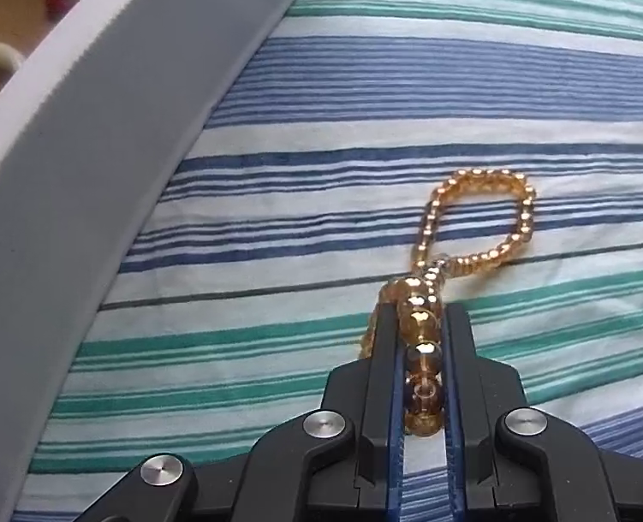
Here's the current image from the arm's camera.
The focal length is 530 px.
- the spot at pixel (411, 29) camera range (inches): 10.3
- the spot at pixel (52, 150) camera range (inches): 4.9
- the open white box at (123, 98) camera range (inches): 5.9
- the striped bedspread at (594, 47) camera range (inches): 10.7
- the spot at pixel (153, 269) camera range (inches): 8.0
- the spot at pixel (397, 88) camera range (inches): 9.6
